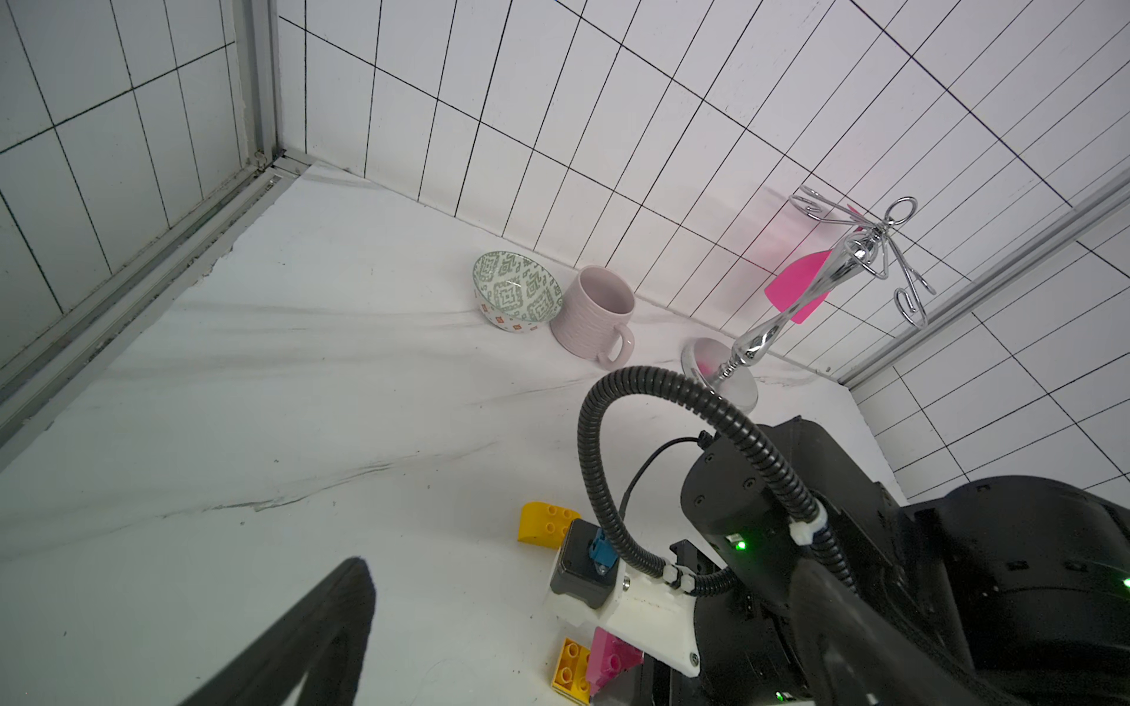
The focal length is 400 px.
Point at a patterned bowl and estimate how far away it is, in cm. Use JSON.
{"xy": [519, 297], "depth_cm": 52.9}
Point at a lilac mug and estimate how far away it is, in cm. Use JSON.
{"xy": [590, 322], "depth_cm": 50.7}
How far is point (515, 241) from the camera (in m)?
0.656
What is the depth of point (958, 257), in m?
0.720
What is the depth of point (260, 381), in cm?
34.0
